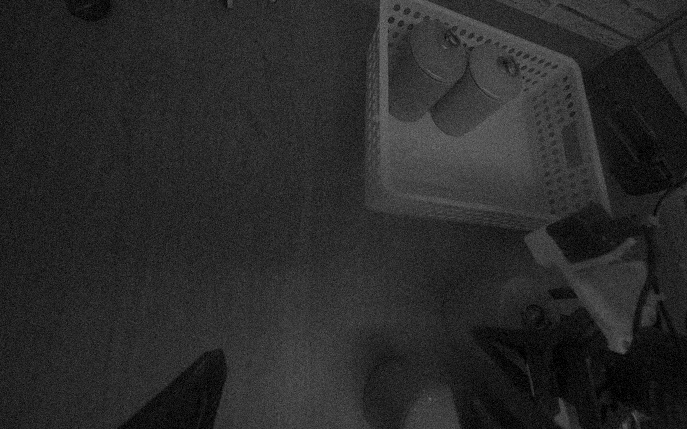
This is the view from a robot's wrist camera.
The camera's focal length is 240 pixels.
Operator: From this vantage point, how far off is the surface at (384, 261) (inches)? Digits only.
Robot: 12.0
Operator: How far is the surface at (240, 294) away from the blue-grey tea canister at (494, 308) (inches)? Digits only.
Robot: 10.1
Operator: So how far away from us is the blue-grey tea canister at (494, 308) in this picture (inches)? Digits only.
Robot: 9.3
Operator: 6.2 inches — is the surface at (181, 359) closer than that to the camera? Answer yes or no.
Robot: no
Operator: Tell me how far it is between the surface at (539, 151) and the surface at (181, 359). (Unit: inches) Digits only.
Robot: 22.4
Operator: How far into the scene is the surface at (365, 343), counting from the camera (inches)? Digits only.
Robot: 11.0
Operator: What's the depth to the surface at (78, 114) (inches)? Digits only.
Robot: 9.7
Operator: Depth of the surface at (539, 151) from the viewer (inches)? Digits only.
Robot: 16.0
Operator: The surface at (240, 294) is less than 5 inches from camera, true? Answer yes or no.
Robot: no
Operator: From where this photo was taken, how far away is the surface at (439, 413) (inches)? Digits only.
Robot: 7.8
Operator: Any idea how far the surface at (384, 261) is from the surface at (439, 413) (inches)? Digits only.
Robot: 5.8
